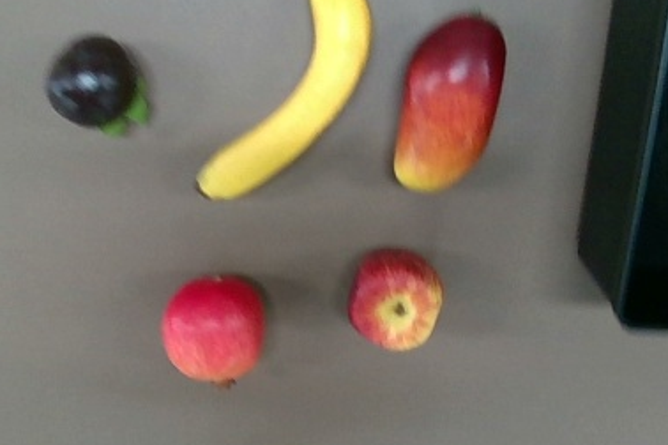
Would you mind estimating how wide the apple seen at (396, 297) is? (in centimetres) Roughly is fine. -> Roughly 6 centimetres.
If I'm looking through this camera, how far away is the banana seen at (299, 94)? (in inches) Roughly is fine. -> Roughly 18 inches.
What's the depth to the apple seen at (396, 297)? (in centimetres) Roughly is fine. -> Roughly 48 centimetres.
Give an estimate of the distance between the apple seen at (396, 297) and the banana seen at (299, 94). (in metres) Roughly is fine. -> Roughly 0.15 metres.
